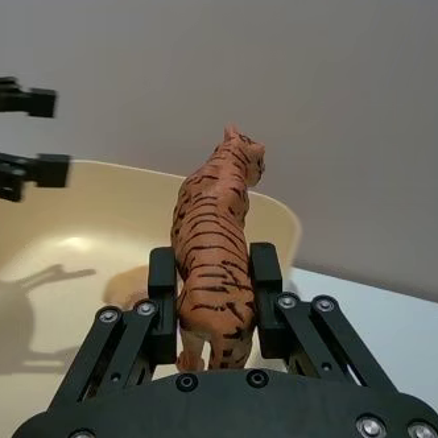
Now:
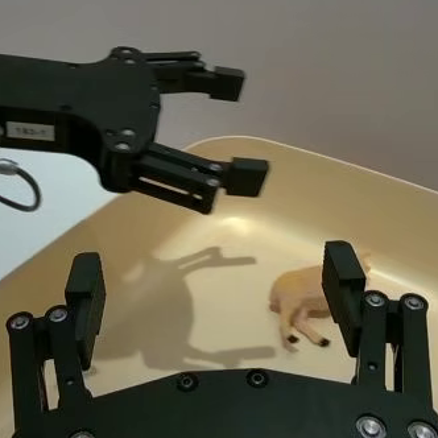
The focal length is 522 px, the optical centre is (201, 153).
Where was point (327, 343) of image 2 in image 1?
hidden
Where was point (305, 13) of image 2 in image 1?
[119, 48]
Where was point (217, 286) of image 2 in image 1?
[57, 297]
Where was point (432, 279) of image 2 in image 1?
hidden
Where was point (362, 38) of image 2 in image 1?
[166, 66]
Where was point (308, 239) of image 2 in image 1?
[142, 247]
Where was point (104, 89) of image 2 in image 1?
out of view
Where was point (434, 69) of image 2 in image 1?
[224, 87]
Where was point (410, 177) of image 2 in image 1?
hidden
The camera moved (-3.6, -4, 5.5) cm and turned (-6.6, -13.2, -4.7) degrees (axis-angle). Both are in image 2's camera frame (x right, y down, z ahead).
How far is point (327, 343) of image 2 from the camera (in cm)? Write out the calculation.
In image 1: hidden, so can't triangulate
Depth by eye ≈ 34.8 cm
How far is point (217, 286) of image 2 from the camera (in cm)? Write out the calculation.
In image 1: (57, 297)
Lens distortion: small
Corrected for the turn = (57, 297) rotated by (6.6, 13.2, 4.7) degrees = (174, 223)
Shift in y = 223 − 286 = -63 px
Pixels from centre = 223 − 153 = 70 px
Depth = (focal length × move down − pixels from centre × move ahead) ÷ shift = (522 × (-4) − 70 × 5.5) ÷ (-63) = (-2088 − 385) ÷ (-63) = -2473 ÷ (-63) = 39.3 cm
